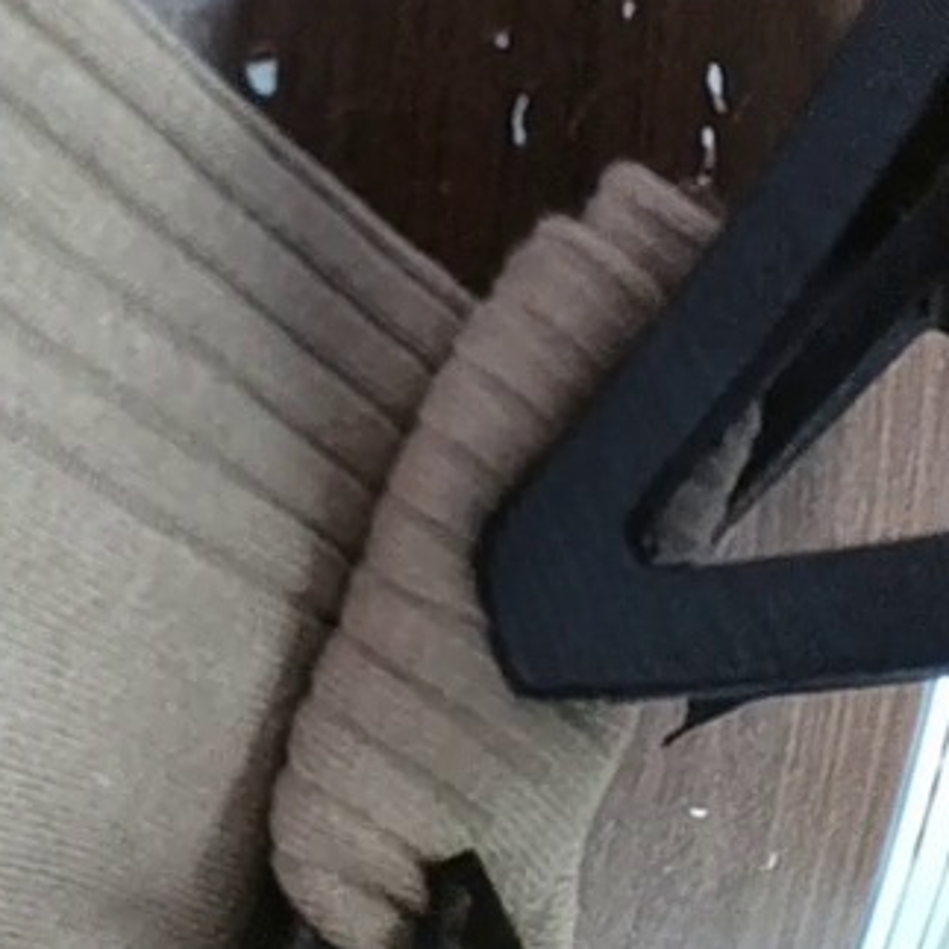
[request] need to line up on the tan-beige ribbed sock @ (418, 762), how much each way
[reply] Move 4 millimeters right and 23 millimeters up to align with the tan-beige ribbed sock @ (418, 762).
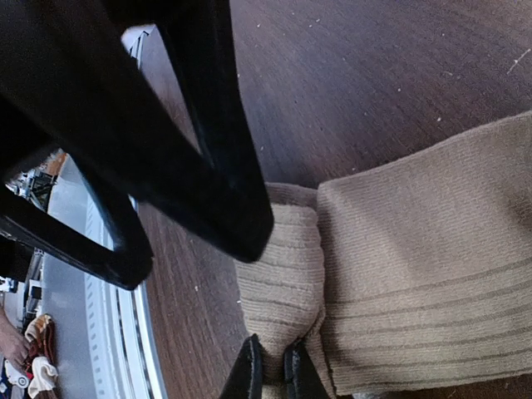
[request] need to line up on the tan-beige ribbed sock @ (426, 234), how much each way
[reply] Move 45 millimeters right and 47 millimeters up to align with the tan-beige ribbed sock @ (426, 234).
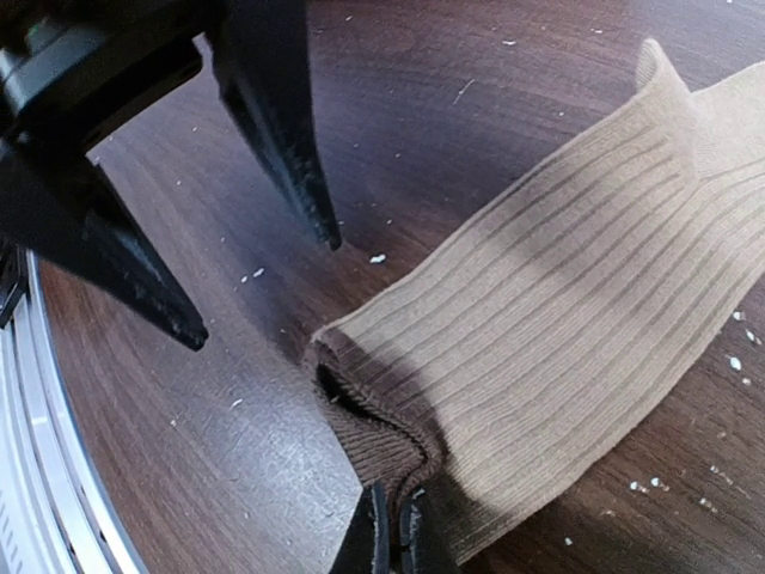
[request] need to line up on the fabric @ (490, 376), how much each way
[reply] Move 27 millimeters right and 20 millimeters up to align with the fabric @ (490, 376).
